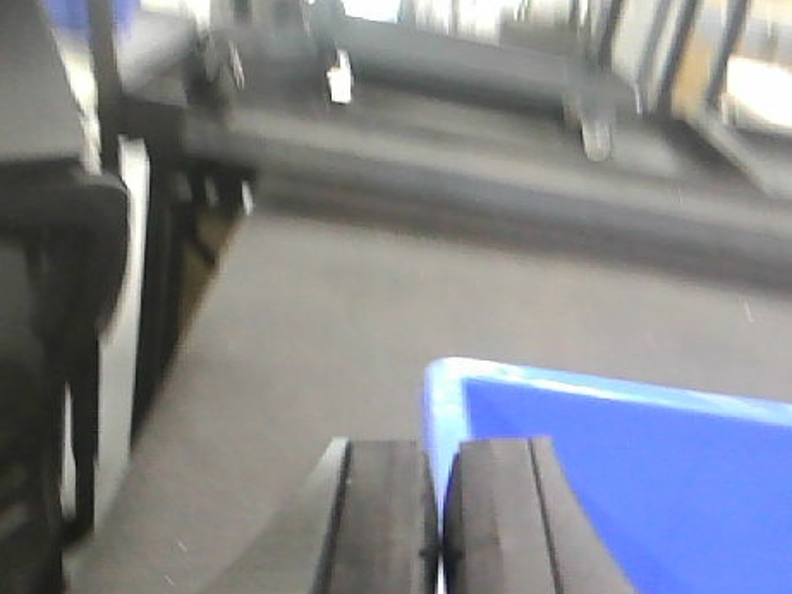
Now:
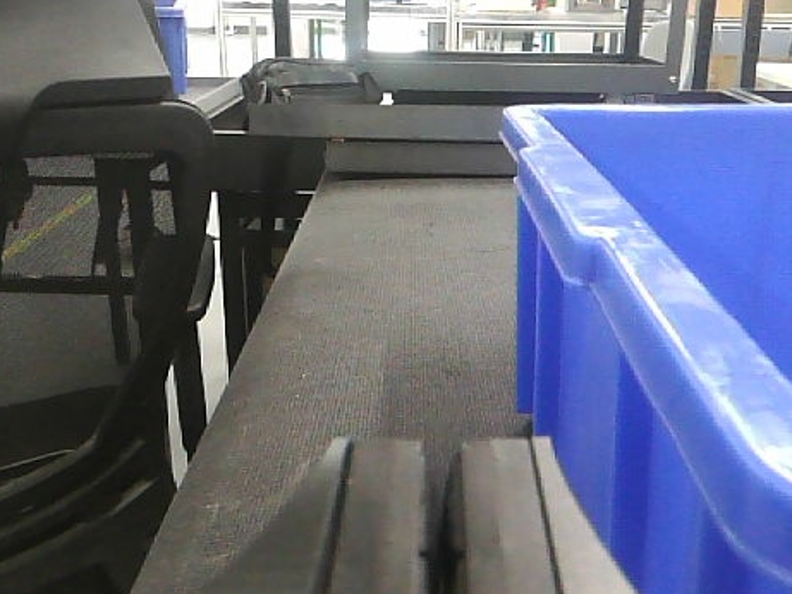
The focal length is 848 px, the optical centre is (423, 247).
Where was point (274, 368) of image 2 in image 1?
[152, 529]
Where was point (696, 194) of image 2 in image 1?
[613, 475]
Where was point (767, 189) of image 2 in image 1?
[685, 479]
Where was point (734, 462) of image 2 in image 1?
out of view
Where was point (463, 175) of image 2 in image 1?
[402, 223]
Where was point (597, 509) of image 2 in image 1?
out of view
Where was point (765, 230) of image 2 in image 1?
[676, 515]
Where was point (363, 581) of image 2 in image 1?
on the gripper
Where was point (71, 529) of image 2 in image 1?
out of view
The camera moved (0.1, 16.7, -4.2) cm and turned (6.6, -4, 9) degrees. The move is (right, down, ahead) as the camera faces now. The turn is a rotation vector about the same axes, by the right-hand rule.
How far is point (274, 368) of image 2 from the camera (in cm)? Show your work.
Match in image 1: (152, 529)
Lens distortion: small
Corrected for the turn = (152, 529) rotated by (-6.6, 4, -9) degrees = (260, 672)
Parallax in y = 672 - 368 = 304 px
Pixels from centre = 672 - 247 = 425 px
Depth = (focal length * move down - pixels from centre * move ahead) / parallax = (848 * 16.7 - 425 * (-4.2)) / 304 = (14161.6 - (-1785)) / 304 = 15946.6 / 304 = 52.5 cm
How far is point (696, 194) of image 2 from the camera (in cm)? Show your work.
Match in image 1: (613, 475)
Lens distortion: small
Corrected for the turn = (613, 475) rotated by (-6.6, 4, -9) degrees = (728, 549)
Parallax in y = 549 - 194 = 355 px
Pixels from centre = 549 - 247 = 302 px
Depth = (focal length * move down - pixels from centre * move ahead) / parallax = (848 * 16.7 - 302 * (-4.2)) / 355 = (14161.6 - (-1268.4)) / 355 = 15430 / 355 = 43.5 cm
